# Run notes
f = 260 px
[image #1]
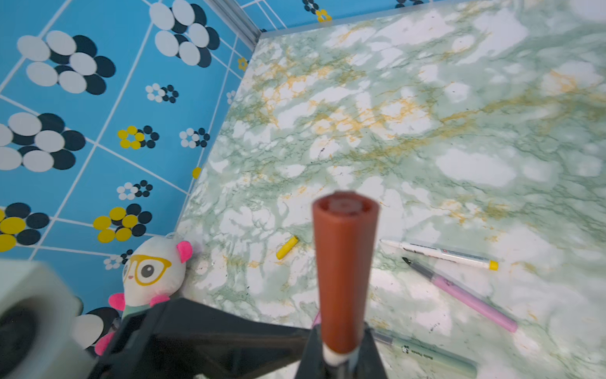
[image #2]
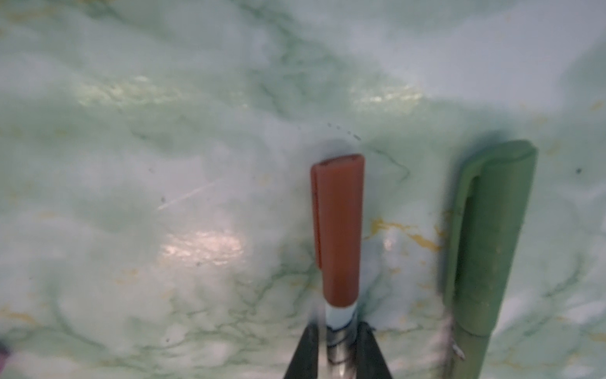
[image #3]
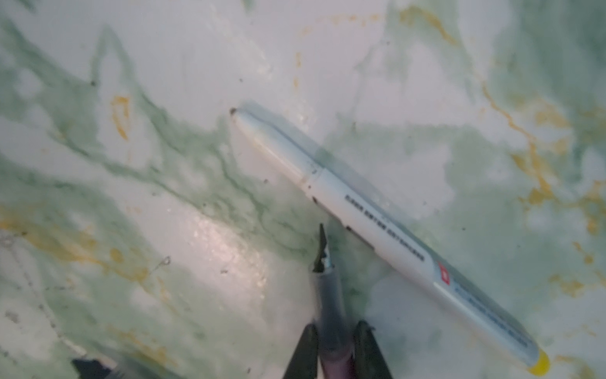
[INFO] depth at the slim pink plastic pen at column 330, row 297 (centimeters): 9
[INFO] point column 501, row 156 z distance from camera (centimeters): 8
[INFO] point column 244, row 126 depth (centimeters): 8
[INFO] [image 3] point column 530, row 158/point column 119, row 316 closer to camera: point column 530, row 158
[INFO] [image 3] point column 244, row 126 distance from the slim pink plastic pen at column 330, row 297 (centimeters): 6
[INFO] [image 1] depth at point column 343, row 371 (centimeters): 7
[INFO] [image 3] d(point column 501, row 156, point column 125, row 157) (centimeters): 12
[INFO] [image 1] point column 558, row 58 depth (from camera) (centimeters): 27
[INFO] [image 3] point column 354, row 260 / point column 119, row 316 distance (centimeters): 9
